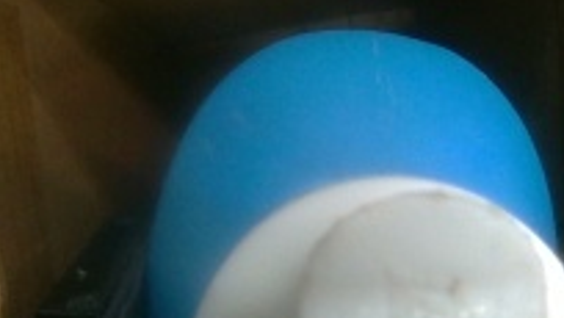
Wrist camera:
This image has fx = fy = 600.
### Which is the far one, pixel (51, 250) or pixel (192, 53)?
pixel (192, 53)

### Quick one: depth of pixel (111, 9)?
5.8 inches

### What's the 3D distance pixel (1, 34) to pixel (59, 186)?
1.1 inches

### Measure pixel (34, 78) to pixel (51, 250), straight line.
1.5 inches

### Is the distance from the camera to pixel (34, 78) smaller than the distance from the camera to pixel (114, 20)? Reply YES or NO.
YES

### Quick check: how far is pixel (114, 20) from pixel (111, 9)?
0.2 inches

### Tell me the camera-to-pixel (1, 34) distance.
3.8 inches

